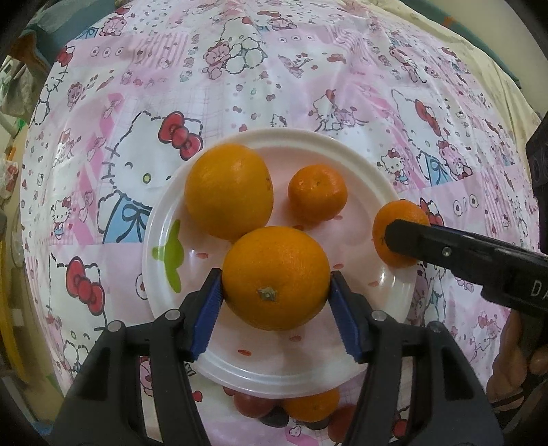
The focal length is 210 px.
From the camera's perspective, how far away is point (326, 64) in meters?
0.21

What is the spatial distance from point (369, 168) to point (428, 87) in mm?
266

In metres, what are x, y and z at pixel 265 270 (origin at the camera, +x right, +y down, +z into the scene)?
(-0.004, 0.023, 0.095)

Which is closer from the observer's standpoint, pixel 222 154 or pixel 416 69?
pixel 222 154

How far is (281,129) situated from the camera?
162mm

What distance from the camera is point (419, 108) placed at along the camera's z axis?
0.21m

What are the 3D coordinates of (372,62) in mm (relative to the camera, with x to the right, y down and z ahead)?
(155, -252, 241)

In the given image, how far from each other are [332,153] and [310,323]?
13.5 centimetres

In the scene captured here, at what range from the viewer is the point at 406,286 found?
13.1 cm

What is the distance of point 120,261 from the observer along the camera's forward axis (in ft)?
0.41

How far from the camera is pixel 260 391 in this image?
3.90 inches

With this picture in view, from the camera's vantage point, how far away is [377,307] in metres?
0.14

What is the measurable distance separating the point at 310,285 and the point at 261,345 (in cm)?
7.0

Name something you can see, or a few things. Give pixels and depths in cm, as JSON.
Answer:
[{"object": "white plate", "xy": [164, 220], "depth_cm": 13.5}, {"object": "cloth-covered bench", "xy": [308, 86], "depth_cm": 20.7}, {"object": "large orange", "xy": [276, 276], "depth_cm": 9.5}]

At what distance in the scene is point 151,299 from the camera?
0.11 meters

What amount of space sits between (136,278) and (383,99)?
12.39 inches

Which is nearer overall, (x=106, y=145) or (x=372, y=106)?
(x=106, y=145)

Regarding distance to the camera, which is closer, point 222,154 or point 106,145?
point 222,154
